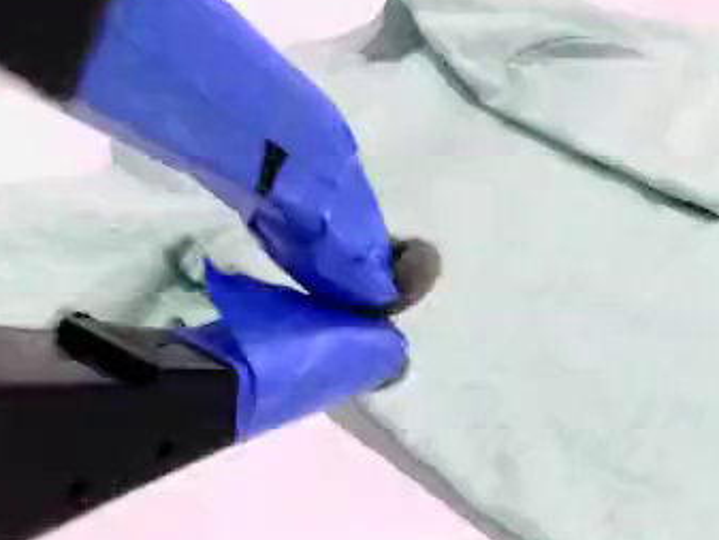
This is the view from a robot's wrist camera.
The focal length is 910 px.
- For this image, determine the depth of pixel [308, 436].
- roughly 15 centimetres
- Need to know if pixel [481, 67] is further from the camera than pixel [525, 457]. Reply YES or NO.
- YES
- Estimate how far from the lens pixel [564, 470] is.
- roughly 13 centimetres
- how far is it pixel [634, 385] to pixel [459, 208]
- roughly 6 centimetres
